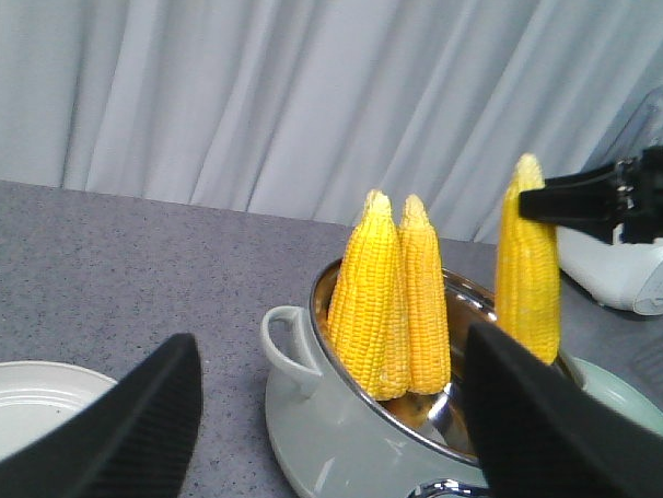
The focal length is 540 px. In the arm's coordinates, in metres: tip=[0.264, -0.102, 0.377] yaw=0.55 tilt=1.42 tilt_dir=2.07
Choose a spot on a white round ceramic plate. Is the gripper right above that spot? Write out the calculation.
White round ceramic plate: at (38, 394)
Spot straight below the gripper: below the picture
Offset right in the picture ≈ -0.120 m
Offset up in the picture ≈ 0.199 m
Picture right, in the arm's axes = (cos(yaw), sin(yaw)) = (cos(0.55), sin(0.55)) = (0.853, 0.523)
Picture up, in the arm's axes = (-sin(yaw), cos(yaw)) = (-0.523, 0.853)
Move = offset right × picture right + offset up × picture up = -0.120 × (0.853, 0.523) + 0.199 × (-0.523, 0.853) = (-0.206, 0.107) m
Target = tip + move = (0.264, -0.102) + (-0.206, 0.107) = (0.058, 0.005) m
Length of the move = √((-0.206)² + 0.107²) = 0.232 m
Lined up (within 0.02 m)? 0.232 ≥ 0.02, so no
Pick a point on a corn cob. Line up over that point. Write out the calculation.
Corn cob: at (363, 303)
Spot straight below the gripper: below the picture
Offset right in the picture ≈ 0.090 m
Offset up in the picture ≈ 0.244 m
Picture right, in the arm's axes = (cos(yaw), sin(yaw)) = (cos(0.55), sin(0.55)) = (0.853, 0.523)
Picture up, in the arm's axes = (-sin(yaw), cos(yaw)) = (-0.523, 0.853)
Move = offset right × picture right + offset up × picture up = 0.090 × (0.853, 0.523) + 0.244 × (-0.523, 0.853) = (-0.051, 0.255) m
Target = tip + move = (0.264, -0.102) + (-0.051, 0.255) = (0.213, 0.153) m
Length of the move = √((-0.051)² + 0.255²) = 0.260 m
Lined up already (within 0.02 m)? 0.260 ≥ 0.02, so no
